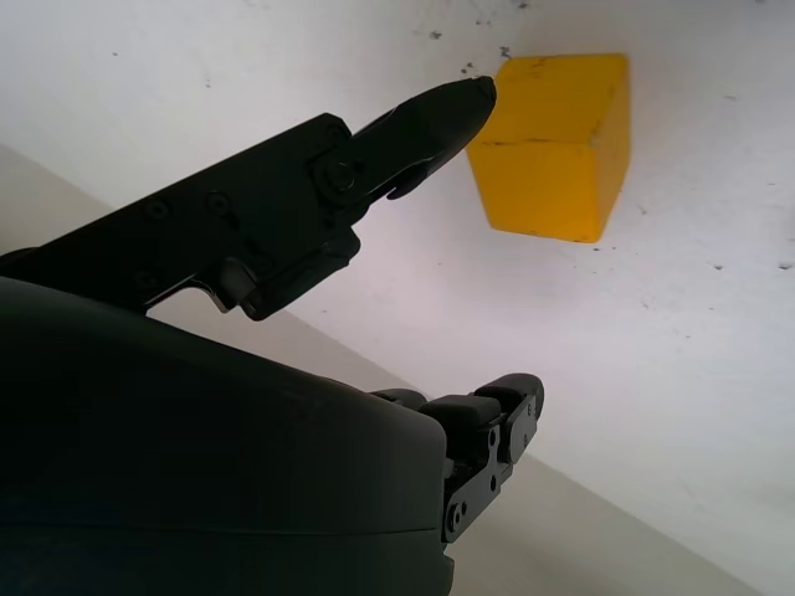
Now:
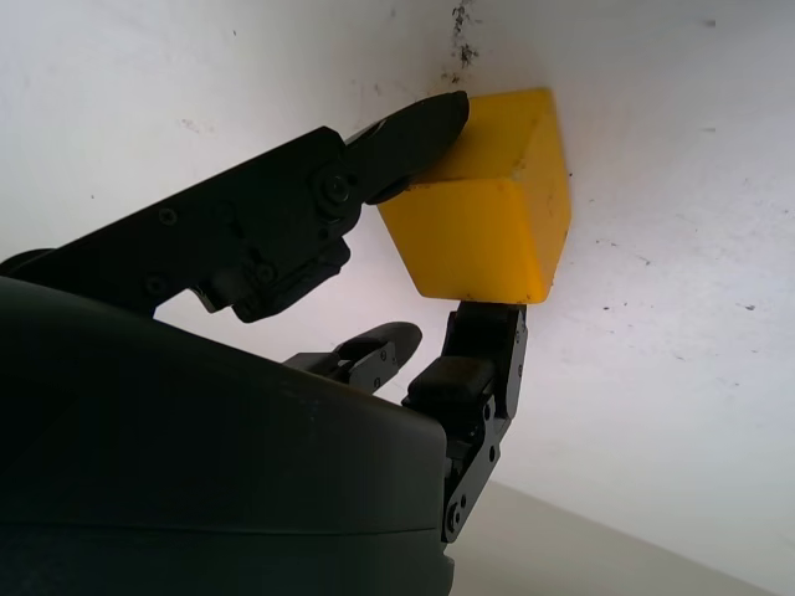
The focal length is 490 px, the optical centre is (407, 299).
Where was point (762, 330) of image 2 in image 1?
[721, 291]
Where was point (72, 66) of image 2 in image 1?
out of view
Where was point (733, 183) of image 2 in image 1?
[736, 152]
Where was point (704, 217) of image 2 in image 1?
[704, 179]
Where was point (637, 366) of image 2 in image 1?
[607, 309]
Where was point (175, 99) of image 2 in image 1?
out of view
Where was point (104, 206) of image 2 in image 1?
[124, 64]
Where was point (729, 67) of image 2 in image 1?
[765, 44]
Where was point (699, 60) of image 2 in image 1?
[742, 32]
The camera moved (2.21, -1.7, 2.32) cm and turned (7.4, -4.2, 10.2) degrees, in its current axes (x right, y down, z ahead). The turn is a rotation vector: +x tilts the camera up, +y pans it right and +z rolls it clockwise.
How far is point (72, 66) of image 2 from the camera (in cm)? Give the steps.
Same point in image 1: out of view, so can't triangulate
Estimated depth ≈ 22.5 cm
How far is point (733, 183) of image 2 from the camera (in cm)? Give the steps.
Same point in image 1: (736, 152)
Lens distortion: small
With the camera's turn undone = (736, 152) rotated by (-7.4, 4.2, -10.2) degrees = (750, 154)
Shift in y = 154 - 183 = -29 px
Pixels from centre = 154 - 299 = -145 px
Depth = (focal length * move down - pixels from centre * move ahead) / shift = (490 * (-1.7) - (-145) * 2.32) / (-29) = (-833 - (-336.4)) / (-29) = -496.6 / (-29) = 17.1 cm
